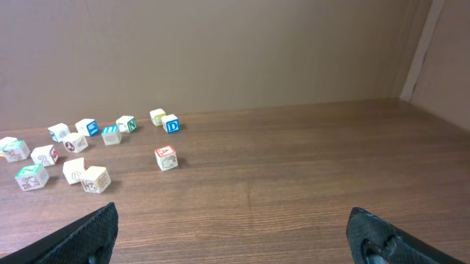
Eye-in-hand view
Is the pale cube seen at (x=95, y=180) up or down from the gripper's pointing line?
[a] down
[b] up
[a]
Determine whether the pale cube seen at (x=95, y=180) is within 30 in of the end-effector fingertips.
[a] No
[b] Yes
[b]
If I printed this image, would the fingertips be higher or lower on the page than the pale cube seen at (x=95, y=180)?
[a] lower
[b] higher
[a]
